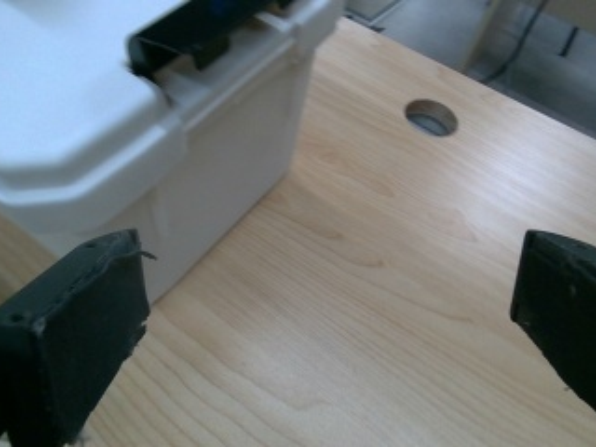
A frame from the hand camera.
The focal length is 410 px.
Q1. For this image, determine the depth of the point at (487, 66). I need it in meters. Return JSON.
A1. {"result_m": 1.508}

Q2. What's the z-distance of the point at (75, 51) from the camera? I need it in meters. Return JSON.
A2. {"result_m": 0.136}

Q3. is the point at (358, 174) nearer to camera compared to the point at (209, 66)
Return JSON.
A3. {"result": false}

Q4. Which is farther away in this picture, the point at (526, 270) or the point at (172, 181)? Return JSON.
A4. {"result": "point at (172, 181)"}

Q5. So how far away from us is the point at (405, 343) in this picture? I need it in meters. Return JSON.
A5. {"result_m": 0.242}

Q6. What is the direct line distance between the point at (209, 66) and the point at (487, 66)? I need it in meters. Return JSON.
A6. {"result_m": 1.632}

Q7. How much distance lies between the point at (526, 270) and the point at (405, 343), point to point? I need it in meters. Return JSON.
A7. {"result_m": 0.170}

